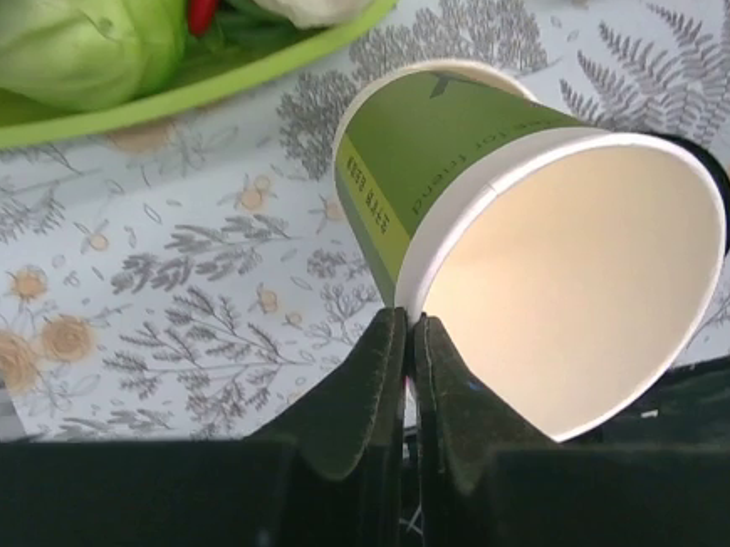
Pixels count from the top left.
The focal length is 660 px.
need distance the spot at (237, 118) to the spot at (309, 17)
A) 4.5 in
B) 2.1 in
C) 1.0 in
A
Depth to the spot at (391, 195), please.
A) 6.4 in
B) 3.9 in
A
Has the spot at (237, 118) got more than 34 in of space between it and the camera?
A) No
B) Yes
A
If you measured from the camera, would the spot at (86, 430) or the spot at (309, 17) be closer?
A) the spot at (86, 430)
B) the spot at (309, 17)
B
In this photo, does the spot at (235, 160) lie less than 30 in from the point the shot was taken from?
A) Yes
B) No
A
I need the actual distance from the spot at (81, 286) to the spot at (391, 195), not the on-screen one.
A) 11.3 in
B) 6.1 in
A
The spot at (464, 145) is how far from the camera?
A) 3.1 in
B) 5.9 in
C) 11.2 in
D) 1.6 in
B
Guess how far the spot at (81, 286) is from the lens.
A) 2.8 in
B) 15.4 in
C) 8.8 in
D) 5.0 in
B
